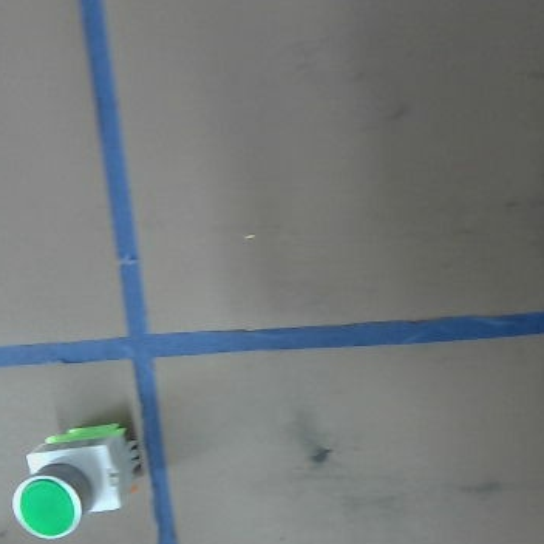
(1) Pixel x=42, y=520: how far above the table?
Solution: 6.1 cm
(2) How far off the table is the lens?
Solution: 32.0 cm
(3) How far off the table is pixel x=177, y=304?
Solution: 0.0 cm
